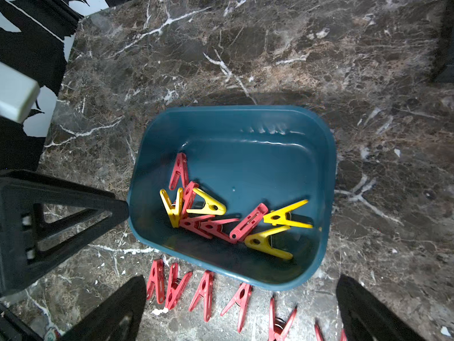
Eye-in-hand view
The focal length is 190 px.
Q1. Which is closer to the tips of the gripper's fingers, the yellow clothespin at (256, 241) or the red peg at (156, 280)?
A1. yellow clothespin

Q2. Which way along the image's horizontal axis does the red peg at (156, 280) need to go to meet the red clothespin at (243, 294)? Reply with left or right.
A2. right

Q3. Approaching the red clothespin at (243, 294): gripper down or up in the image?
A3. down

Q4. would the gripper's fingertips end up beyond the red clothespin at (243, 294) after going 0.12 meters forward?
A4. Yes

